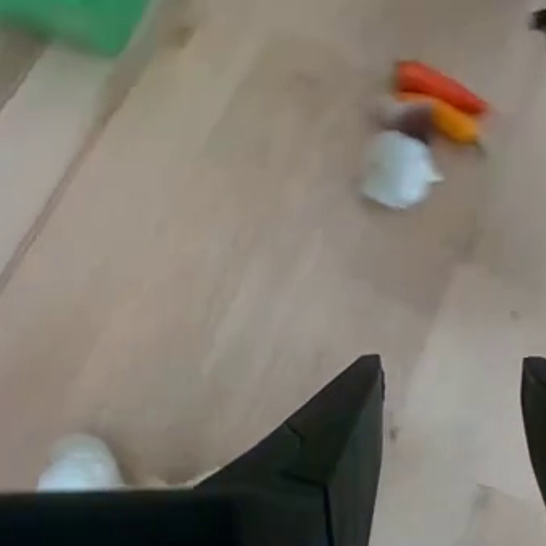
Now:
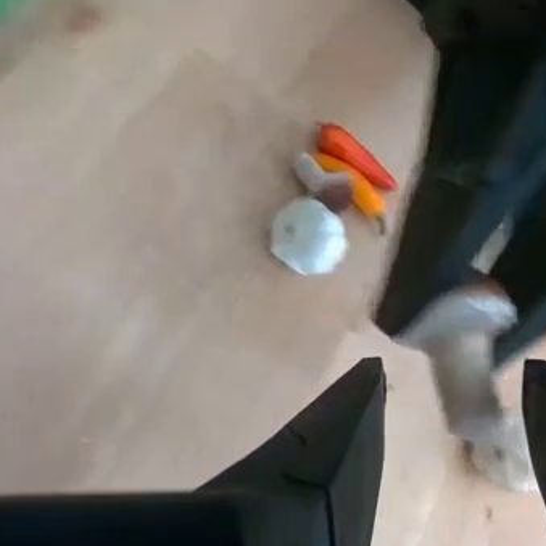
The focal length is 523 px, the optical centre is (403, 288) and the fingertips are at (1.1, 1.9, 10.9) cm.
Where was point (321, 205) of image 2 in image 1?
[399, 134]
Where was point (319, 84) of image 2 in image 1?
[394, 34]
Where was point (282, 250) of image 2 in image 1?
[372, 188]
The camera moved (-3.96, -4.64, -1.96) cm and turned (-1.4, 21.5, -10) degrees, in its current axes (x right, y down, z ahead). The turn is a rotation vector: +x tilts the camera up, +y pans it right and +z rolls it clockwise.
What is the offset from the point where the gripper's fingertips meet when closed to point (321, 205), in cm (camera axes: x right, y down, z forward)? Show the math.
Match in image 1: (399, 134)
Lens distortion: small
With the camera's turn undone = (399, 134) rotated by (1.4, -21.5, 10) degrees = (224, 93)
Parallax in y = 93 − 205 = -112 px
Pixels from centre = 93 − 288 = -195 px
Depth = (focal length × move down − pixels from centre × move ahead) ÷ parallax = (523 × (-4.64) − (-195) × (-1.96)) ÷ (-112) = (-2426.72 − 382.2) ÷ (-112) = -2808.92 ÷ (-112) = 25.1 cm
Right of the camera = (x − centre x) × depth ÷ focal length = (321 − 403) × 25.1 ÷ 523 = -3.9 cm
Down from the camera = (y − centre y) × depth ÷ focal length = (205 − 288) × 25.1 ÷ 523 = -4.0 cm
Offset = (right, down, depth) − fingertips = (-3.9, -4.0, 25.1) − (1.1, 1.9, 10.9) = (-5.0, -5.9, 14.2) cm
Between the fingers? no
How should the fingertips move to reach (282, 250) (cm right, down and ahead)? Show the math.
Match in image 1: (372, 188)
Lens distortion: small
With the camera's turn undone = (372, 188) rotated by (1.4, -21.5, 10) degrees = (183, 142)
Parallax in y = 142 − 250 = -108 px
Pixels from centre = 142 − 288 = -146 px
Depth = (focal length × move down − pixels from centre × move ahead) ÷ parallax = (523 × (-4.64) − (-146) × (-1.96)) ÷ (-108) = (-2426.72 − 286.16) ÷ (-108) = -2712.88 ÷ (-108) = 25.1 cm
Right of the camera = (x − centre x) × depth ÷ focal length = (282 − 403) × 25.1 ÷ 523 = -5.8 cm
Down from the camera = (y − centre y) × depth ÷ focal length = (250 − 288) × 25.1 ÷ 523 = -1.8 cm
Offset = (right, down, depth) − fingertips = (-5.8, -1.8, 25.1) − (1.1, 1.9, 10.9) = (-6.9, -3.7, 14.2) cm
Between the fingers? no
